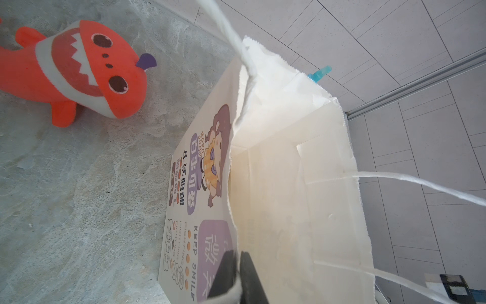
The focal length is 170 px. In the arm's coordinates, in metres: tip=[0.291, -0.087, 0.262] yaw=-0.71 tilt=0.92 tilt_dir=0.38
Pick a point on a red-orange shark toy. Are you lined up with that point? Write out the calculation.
Red-orange shark toy: at (81, 67)
Going straight down, the gripper lands at: (208, 248)
Gap right in the picture ≈ -0.131 m
Gap up in the picture ≈ 0.196 m
Picture right, in the arm's axes = (cos(yaw), sin(yaw)) = (cos(-0.71), sin(-0.71)) = (0.758, -0.652)
Picture up, in the arm's axes = (-sin(yaw), cos(yaw)) = (0.652, 0.758)
Move = gap right × picture right + gap up × picture up = -0.131 × (0.758, -0.652) + 0.196 × (0.652, 0.758) = (0.028, 0.234) m
Target = tip + move = (0.291, -0.087) + (0.028, 0.234) = (0.319, 0.147) m
Length of the move = √(0.028² + 0.234²) = 0.236 m
Lined up (within 0.02 m)? 0.236 ≥ 0.02, so no
